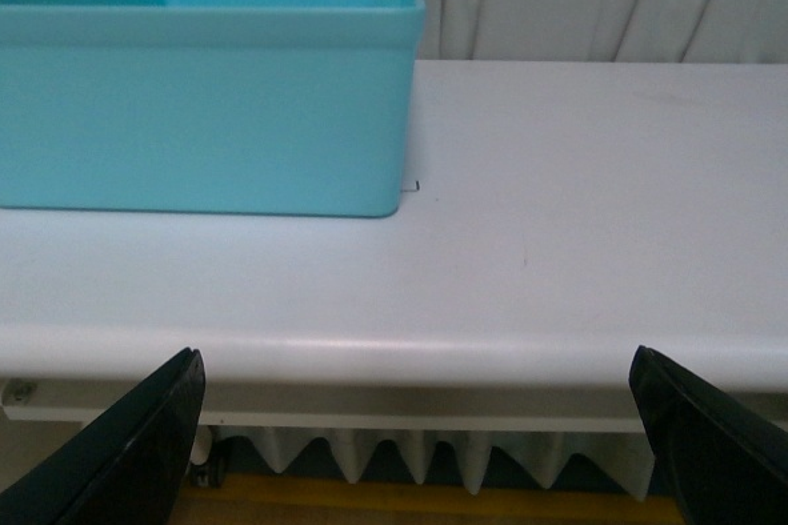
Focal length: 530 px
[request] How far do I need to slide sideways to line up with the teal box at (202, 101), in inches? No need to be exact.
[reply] Left by 4 in.
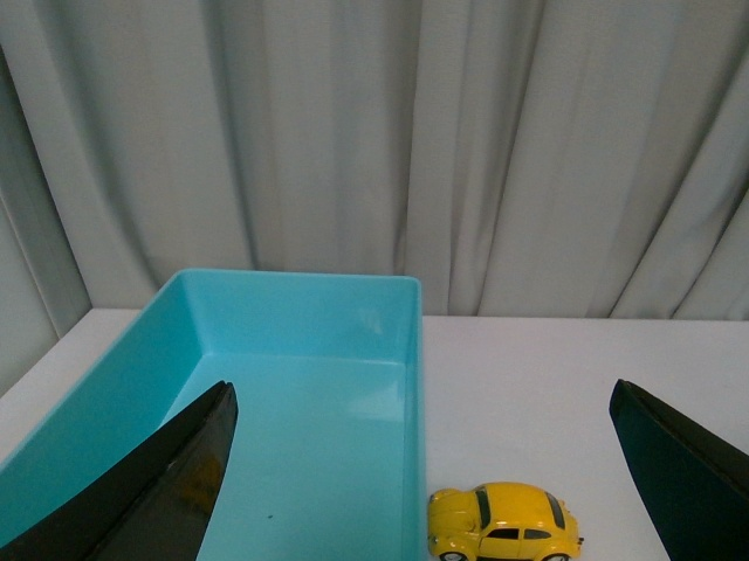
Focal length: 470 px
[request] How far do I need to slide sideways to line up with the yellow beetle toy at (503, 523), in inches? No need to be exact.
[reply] Right by 3 in.
